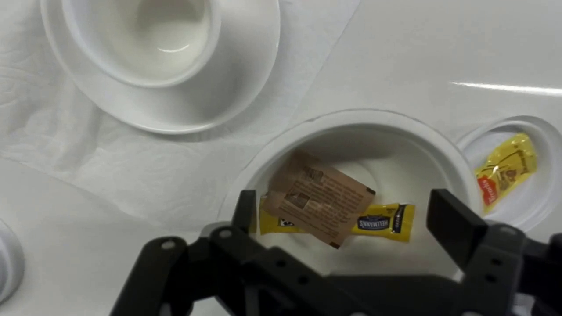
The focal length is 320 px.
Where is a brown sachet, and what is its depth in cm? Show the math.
Position in the image: (325, 198)
Endpoints: (271, 178), (355, 224)
Span in pixels = √((355 − 271)² + (224 − 178)²) = 96 px
True span ≈ 6.6 cm
Depth = focal length × true span ÷ span in pixels = 320 × 6.6 ÷ 96 = 22.0 cm
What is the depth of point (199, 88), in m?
0.191
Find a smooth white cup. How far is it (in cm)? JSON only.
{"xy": [149, 50], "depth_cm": 17.9}
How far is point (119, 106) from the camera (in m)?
0.183
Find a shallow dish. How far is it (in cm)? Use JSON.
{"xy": [535, 193], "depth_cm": 24.0}
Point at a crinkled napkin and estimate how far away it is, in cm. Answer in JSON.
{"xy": [131, 184], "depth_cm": 21.0}
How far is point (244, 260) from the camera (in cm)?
9.6
